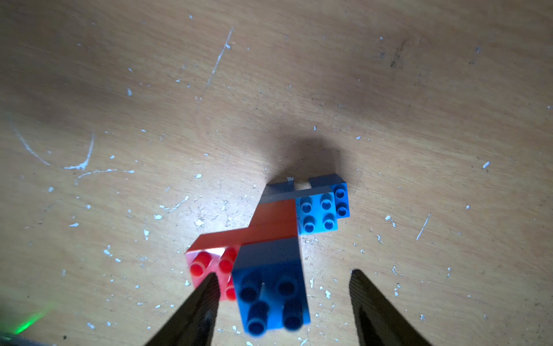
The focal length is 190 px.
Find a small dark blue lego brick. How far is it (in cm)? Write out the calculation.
Position in the image: (268, 273)
Opposite edges: (262, 242), (276, 329)
Size in pixels = sqrt((276 - 262)^2 + (329 - 242)^2) = 88 px
True size ≈ 3.4 cm
Depth = focal length * true size / size in pixels = 190 * 3.4 / 88 = 7.3 cm
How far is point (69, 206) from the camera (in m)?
0.228
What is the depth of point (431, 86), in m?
0.191
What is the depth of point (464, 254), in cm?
22.1
